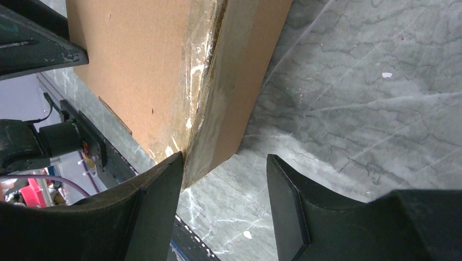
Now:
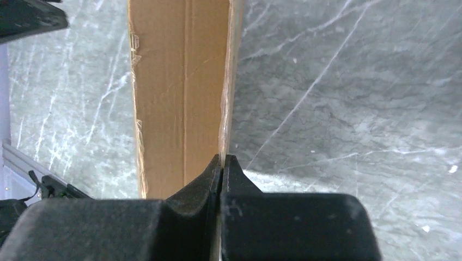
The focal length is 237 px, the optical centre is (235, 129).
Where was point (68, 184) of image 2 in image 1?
[79, 111]
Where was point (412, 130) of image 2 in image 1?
out of view
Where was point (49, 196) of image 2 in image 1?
[65, 121]
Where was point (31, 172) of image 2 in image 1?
[45, 94]
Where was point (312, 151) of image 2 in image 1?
[388, 75]
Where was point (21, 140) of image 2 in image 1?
hidden
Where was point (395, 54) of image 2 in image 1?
out of view
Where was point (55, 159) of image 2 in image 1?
[67, 82]
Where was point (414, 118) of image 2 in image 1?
out of view
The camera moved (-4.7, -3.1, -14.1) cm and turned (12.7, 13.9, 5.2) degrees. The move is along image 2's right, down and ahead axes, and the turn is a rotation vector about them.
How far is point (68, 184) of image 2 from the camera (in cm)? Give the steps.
Match in image 1: (79, 111)
Lens distortion: small
With the camera's turn undone = (79, 111) rotated by (-12.7, -13.9, -5.2) degrees = (-24, 187)
Disparity in x = -24 − 68 = -92 px
Pixels from centre = -24 − 235 = -259 px
Depth = (focal length × move right − pixels from centre × move ahead) / disparity = (237 × (-4.7) − (-259) × (-14.1)) / (-92) = (-1113.9 − 3651.9) / (-92) = -4765.8 / (-92) = 51.8 cm
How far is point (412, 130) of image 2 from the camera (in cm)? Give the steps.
Match in image 1: out of view, so can't triangulate
Estimated depth ≈ 23.3 cm
